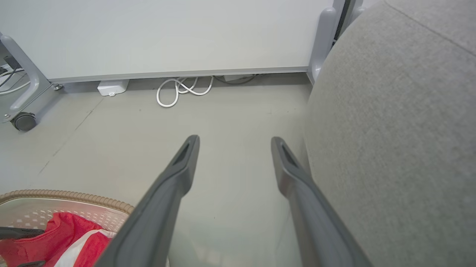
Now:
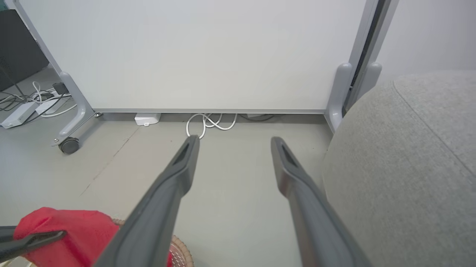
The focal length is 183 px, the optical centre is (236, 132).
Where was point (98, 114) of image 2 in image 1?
[57, 87]
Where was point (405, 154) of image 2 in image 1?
[405, 71]
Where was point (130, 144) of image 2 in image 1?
[93, 116]
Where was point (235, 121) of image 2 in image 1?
[212, 85]
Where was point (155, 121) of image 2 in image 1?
[122, 89]
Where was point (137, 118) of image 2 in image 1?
[100, 88]
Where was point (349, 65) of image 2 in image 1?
[333, 10]
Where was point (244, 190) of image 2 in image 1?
[221, 155]
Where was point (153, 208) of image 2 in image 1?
on the gripper
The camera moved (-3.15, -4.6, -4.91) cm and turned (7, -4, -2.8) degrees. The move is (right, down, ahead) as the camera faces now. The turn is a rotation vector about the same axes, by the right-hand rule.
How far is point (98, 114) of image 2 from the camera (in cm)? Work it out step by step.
Match in image 1: (57, 87)
Lens distortion: too large to triangulate
Estimated depth ≈ 83.4 cm
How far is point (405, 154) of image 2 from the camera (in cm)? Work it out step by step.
Match in image 1: (405, 71)
Lens distortion: too large to triangulate
Estimated depth ≈ 17.4 cm
